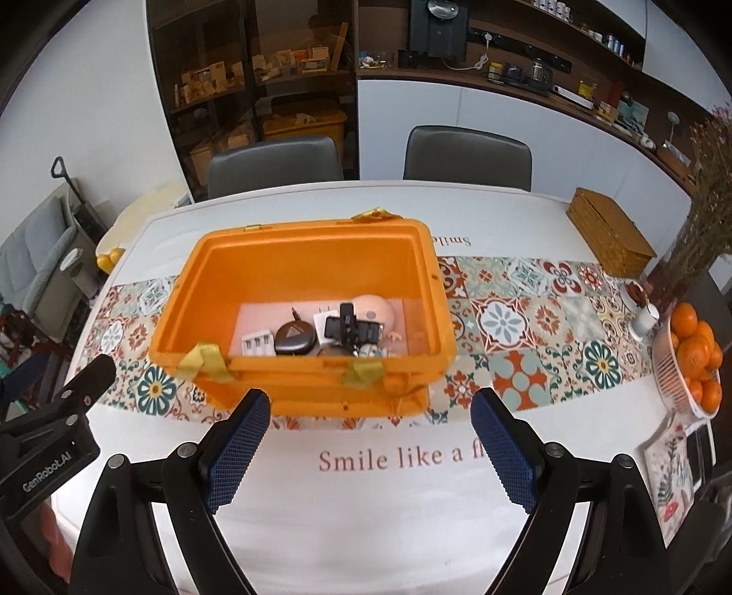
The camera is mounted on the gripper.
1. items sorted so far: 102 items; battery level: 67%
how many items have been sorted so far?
102 items
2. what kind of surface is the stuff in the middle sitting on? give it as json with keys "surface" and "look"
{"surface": "table", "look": "white with a colorful tile-patterned band and printed lettering"}
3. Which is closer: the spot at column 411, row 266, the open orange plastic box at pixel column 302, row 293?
the spot at column 411, row 266
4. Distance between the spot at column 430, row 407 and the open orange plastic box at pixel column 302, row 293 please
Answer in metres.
0.239 m
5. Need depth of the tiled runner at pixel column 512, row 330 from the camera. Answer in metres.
0.404 m
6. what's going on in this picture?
a black two-fingered gripper is held over a table where an open orange bin holds a few small items, with dark chairs, a bowl of oranges and a kitchen counter around it.
